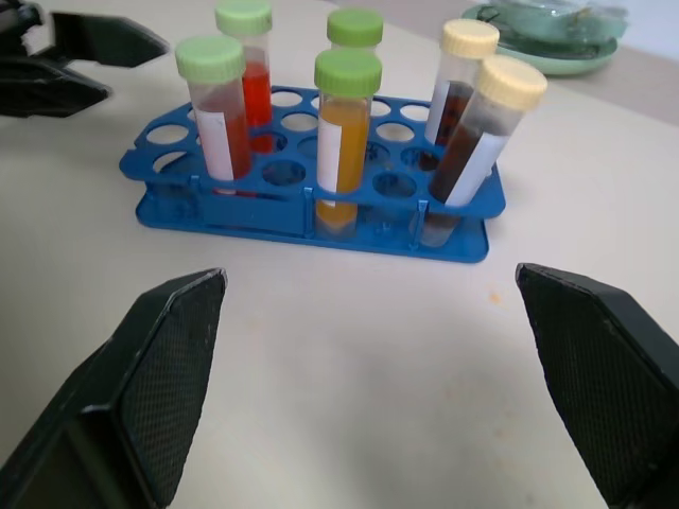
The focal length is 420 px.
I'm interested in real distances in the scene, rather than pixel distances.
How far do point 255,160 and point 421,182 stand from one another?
0.108 m

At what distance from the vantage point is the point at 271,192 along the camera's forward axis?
0.253m

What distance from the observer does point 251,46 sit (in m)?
0.265

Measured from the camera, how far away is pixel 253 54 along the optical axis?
269 mm

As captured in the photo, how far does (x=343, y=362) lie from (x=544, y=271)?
14.8cm

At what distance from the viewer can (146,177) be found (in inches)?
10.21

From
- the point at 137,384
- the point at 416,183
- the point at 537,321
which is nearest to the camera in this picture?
the point at 137,384

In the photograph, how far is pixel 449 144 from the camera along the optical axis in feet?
0.772

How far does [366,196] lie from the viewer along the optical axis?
0.829ft

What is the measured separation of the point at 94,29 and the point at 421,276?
0.261 metres

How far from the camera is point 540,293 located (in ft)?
0.298

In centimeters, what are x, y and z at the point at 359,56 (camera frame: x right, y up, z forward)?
(1.3, 10.2, 21.8)

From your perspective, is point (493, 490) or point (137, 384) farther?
point (493, 490)

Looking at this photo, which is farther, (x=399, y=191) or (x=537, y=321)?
(x=399, y=191)

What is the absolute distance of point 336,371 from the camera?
219 mm

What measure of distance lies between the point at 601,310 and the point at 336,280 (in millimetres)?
197

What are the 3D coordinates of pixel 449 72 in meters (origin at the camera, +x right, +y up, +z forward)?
(0.071, 0.111, 0.258)

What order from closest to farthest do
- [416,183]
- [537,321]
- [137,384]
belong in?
1. [137,384]
2. [537,321]
3. [416,183]

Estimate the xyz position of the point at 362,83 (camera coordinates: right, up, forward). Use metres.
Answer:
(0.014, 0.084, 0.208)

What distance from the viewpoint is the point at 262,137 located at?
29.5cm

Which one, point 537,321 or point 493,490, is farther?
point 493,490

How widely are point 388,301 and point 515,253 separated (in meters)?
0.097

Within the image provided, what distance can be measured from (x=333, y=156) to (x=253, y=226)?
0.073m
